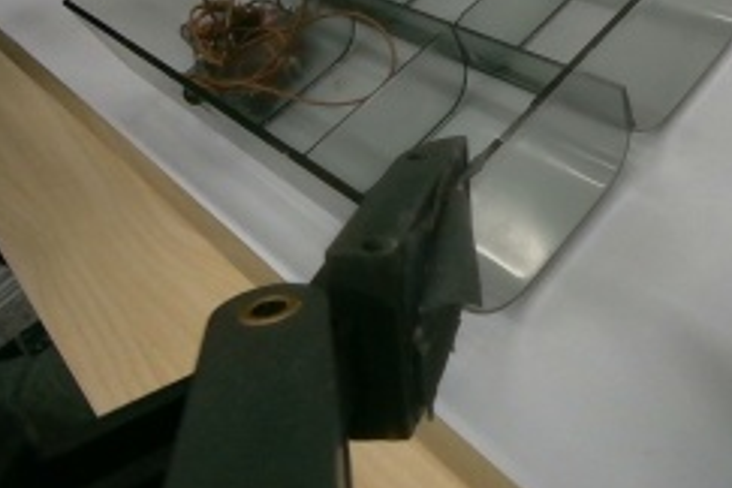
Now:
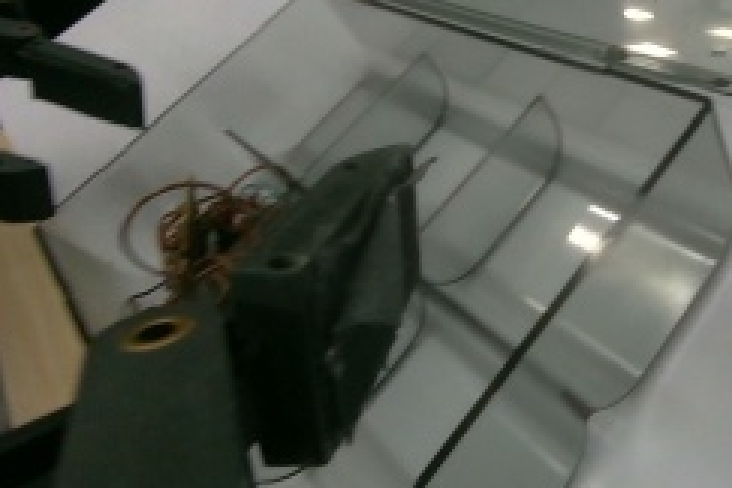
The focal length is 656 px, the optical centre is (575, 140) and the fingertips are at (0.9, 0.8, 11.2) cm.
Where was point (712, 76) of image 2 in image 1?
out of view
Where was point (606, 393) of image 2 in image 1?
[644, 116]
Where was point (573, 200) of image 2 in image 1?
[592, 10]
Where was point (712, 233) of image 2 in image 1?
[724, 15]
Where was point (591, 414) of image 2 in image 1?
[632, 132]
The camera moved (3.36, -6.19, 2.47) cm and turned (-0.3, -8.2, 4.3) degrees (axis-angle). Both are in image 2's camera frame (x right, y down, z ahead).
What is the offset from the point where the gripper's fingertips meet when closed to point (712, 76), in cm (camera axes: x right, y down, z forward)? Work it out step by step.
Match in image 1: out of view, so can't triangulate
Depth by eye ≈ 14.1 cm
Right of the camera = (x - centre x) × depth / focal length = (712 - 575) × 14.1 / 656 = 2.9 cm
Down from the camera = (y - centre y) × depth / focal length = (76 - 140) × 14.1 / 656 = -1.4 cm
Offset = (right, down, depth) - fingertips = (2.9, -1.4, 14.1) - (0.9, 0.8, 11.2) = (2.0, -2.2, 2.9) cm
Between the fingers? no
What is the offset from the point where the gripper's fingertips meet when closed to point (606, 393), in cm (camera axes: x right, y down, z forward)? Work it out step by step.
Match in image 1: (644, 116)
Lens distortion: small
Without the rotation = (644, 116) rotated by (0.3, 8.2, -4.3) degrees = (739, 103)
Parallax in y = 103 - 393 = -290 px
Pixels from centre = 103 - 140 = -37 px
Depth = (focal length × move down - pixels from centre × move ahead) / parallax = (656 × (-6.19) - (-37) × 2.47) / (-290) = (-4060.64 - (-91.39)) / (-290) = -3969.25 / (-290) = 13.7 cm
Right of the camera = (x - centre x) × depth / focal length = (606 - 575) × 13.7 / 656 = 0.6 cm
Down from the camera = (y - centre y) × depth / focal length = (393 - 140) × 13.7 / 656 = 5.3 cm
Offset = (right, down, depth) - fingertips = (0.6, 5.3, 13.7) - (0.9, 0.8, 11.2) = (-0.3, 4.5, 2.5) cm
Between the fingers? no
